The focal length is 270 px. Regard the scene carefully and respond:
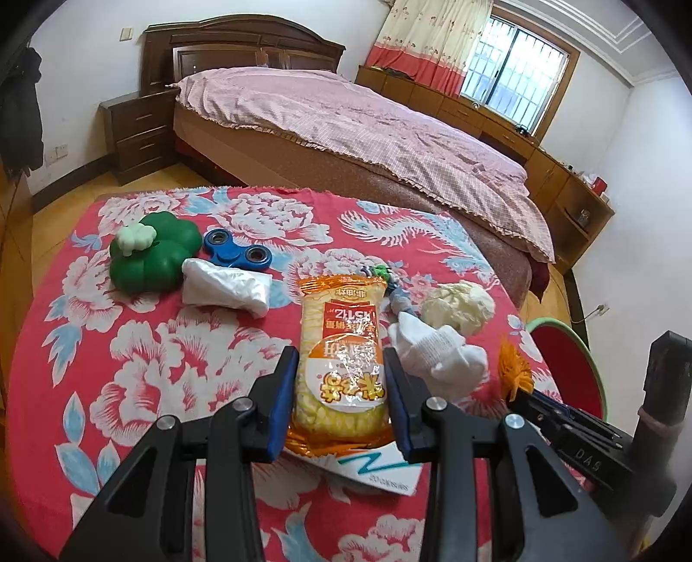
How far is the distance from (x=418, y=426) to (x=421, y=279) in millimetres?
225

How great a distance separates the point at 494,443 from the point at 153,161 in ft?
5.906

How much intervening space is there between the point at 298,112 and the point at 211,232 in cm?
91.1

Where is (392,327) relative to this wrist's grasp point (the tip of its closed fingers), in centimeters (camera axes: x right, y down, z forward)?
(3.8, -0.4, 6.6)

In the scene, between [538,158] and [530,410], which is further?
[538,158]

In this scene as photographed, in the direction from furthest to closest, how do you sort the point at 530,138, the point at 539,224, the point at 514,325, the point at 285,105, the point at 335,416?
the point at 530,138, the point at 285,105, the point at 539,224, the point at 514,325, the point at 335,416

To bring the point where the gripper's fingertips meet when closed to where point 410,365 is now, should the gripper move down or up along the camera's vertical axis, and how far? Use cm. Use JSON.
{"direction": "down", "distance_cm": 1.9}

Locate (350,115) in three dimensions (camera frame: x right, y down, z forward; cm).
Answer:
(3.8, -81.6, 108.7)

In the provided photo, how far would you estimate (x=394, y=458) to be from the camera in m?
0.134

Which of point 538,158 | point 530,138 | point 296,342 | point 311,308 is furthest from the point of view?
point 530,138

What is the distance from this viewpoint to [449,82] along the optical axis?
2.258m

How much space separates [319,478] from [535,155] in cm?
314.5

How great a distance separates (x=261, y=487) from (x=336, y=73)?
11.134ft

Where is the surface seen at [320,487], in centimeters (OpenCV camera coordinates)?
(-1.4, 12.4, 12.9)

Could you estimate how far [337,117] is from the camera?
0.888 m

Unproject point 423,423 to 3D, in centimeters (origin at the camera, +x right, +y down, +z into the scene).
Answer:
(2.6, 4.4, 7.5)

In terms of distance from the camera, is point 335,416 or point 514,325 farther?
point 514,325

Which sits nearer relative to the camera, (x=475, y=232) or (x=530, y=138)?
(x=475, y=232)

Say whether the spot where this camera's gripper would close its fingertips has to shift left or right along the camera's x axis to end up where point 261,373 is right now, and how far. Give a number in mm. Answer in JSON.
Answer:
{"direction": "left", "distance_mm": 56}

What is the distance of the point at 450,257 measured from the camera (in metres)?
0.331

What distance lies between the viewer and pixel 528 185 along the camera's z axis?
2.152 metres

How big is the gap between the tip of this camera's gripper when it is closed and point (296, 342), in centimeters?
7.4

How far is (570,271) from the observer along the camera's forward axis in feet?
5.687

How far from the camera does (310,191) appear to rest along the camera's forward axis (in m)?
0.344

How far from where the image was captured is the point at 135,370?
0.140m

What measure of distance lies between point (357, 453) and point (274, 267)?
17.2 cm

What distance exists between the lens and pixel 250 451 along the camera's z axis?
0.065 m
